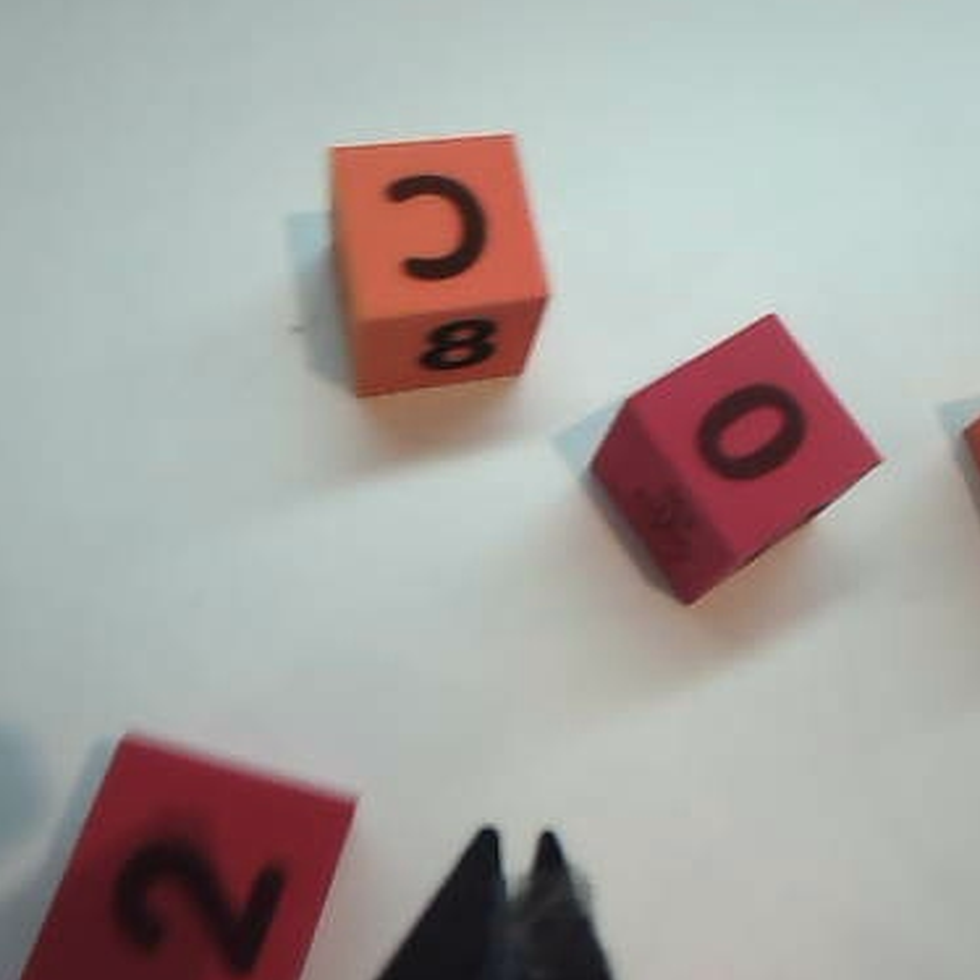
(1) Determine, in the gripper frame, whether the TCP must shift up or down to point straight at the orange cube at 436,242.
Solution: down
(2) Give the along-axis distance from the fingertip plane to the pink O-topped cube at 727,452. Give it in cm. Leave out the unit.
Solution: 19.4
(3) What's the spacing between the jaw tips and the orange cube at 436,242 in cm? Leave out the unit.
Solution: 23.1
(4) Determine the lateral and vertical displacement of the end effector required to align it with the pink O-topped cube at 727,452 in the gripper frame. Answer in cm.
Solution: right by 3.2, down by 7.9
